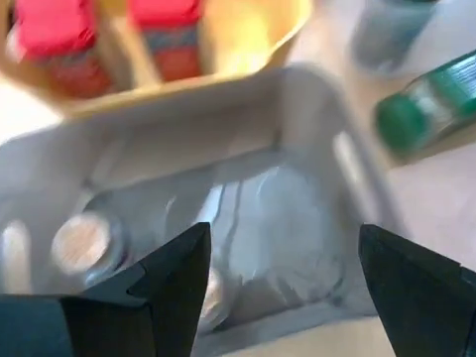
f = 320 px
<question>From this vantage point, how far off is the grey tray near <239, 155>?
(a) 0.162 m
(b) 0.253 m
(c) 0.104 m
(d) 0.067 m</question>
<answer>(b) 0.253 m</answer>
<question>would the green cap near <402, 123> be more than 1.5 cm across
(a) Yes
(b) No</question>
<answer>(a) Yes</answer>
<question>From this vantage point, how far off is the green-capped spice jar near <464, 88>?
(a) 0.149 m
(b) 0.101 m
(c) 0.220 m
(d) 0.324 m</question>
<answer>(c) 0.220 m</answer>
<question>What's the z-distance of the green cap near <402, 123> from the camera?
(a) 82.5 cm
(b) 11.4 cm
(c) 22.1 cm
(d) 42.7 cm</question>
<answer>(c) 22.1 cm</answer>
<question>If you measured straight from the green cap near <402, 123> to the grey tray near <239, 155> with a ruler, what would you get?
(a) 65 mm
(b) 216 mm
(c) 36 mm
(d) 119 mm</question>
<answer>(d) 119 mm</answer>
